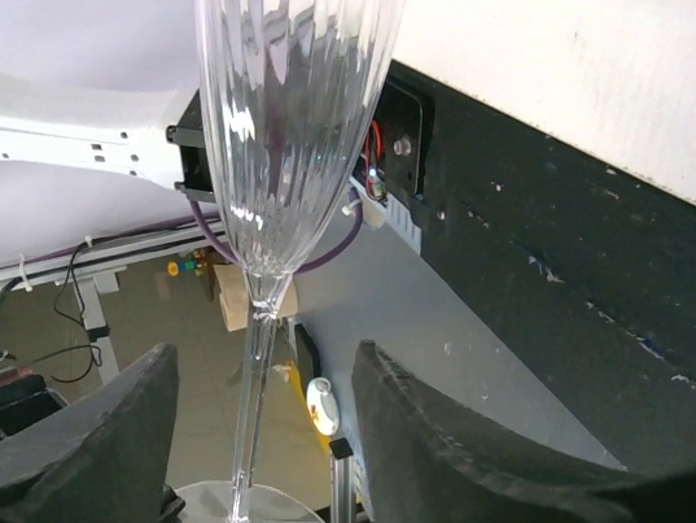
Prompt: Find the distance between point (x=450, y=59) and the camera.
Response: Around 341 millimetres.

Prompt: Find the distance between point (x=456, y=158) and the camera.
Response: Around 357 millimetres.

Prompt: Find the distance between point (x=534, y=419) and the camera.
Response: Around 340 millimetres.

Prompt: Find the distance between point (x=149, y=421) and the camera.
Response: Around 99 millimetres.

